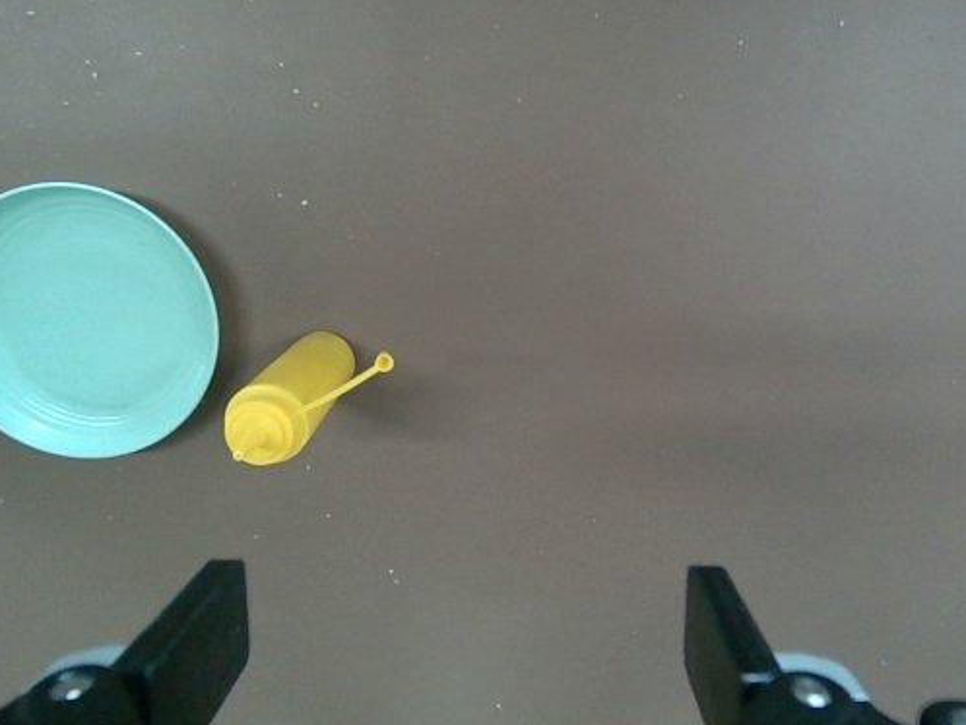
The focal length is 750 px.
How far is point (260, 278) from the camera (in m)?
0.541
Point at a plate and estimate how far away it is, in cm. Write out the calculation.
Pixel: (72, 307)
Edges: (73, 185), (73, 456)
Apparent size = 456 − 185 = 271 px
Physical size ≈ 19.7 cm
Depth = focal length × physical size ÷ apparent size = 750 × 19.7 ÷ 271 = 54.5 cm
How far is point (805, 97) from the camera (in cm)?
52.1
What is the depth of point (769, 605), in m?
0.600
